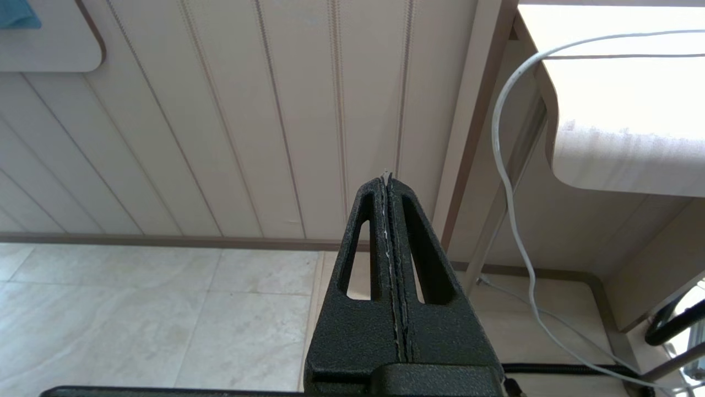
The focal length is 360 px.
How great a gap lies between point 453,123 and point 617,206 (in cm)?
38.7

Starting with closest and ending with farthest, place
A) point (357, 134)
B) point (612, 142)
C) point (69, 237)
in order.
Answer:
1. point (612, 142)
2. point (357, 134)
3. point (69, 237)

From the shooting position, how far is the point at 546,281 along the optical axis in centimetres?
89.0

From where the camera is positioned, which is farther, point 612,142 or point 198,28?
point 198,28

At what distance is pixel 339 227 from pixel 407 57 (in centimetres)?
47.7

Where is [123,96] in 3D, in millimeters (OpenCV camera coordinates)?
(-409, -187, 639)

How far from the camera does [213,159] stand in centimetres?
74.5

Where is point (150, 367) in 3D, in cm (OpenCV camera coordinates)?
(-44.1, 36.7, 77.9)

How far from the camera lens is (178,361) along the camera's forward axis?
30.79 inches

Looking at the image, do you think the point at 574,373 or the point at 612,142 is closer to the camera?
the point at 612,142

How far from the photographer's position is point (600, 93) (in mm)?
259

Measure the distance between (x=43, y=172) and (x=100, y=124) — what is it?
246mm

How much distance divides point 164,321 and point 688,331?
1.202 meters

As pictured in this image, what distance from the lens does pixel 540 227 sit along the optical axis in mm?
777

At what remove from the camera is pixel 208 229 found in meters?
0.924

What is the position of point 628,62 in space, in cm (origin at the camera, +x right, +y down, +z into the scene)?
(22.0, -10.9, 28.0)

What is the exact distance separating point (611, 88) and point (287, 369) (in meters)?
0.742

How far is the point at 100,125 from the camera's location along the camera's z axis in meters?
0.689

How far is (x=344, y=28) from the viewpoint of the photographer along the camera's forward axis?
1.769ft

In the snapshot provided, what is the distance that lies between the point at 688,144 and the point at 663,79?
0.202ft

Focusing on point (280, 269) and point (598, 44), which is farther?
point (280, 269)

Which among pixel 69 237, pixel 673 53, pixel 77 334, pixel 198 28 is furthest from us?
pixel 69 237

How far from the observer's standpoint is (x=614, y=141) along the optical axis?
245 millimetres
